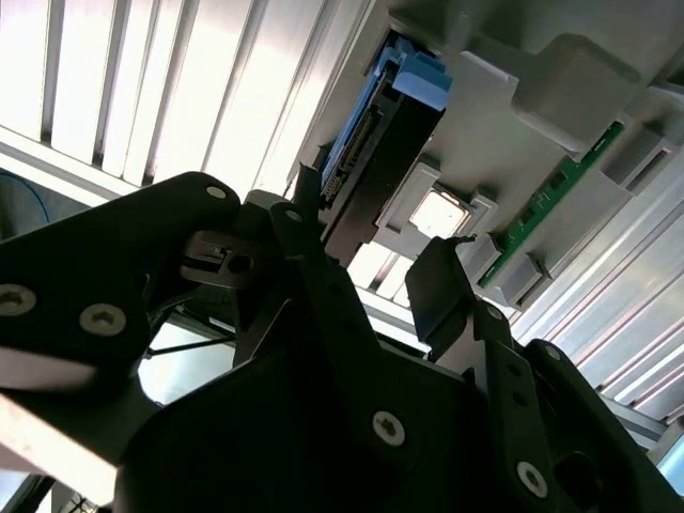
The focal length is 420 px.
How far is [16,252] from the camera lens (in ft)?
0.221

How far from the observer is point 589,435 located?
3.59 inches

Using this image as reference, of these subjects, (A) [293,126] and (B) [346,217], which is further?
(A) [293,126]

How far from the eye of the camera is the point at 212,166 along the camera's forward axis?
31.1cm

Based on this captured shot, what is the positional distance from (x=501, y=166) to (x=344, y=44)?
0.128 meters

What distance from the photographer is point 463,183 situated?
290 millimetres

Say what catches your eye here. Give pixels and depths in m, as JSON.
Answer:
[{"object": "fixture tray", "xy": [502, 128], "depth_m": 0.269}, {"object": "disk", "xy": [379, 139], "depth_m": 0.137}]

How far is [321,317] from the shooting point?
0.078 metres

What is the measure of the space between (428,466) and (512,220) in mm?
264

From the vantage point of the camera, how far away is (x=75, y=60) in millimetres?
279

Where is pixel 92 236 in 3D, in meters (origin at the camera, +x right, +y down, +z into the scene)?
(-0.046, -0.003, 0.077)

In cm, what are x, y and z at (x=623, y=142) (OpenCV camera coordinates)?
(17.8, -7.0, 26.4)

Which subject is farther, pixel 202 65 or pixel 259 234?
pixel 202 65

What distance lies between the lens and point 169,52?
271 millimetres

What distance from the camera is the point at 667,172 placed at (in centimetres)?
27.8

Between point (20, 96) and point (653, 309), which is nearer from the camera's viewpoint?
point (20, 96)

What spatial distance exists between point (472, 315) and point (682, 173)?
0.854 feet

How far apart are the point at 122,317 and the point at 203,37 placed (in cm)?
25.3
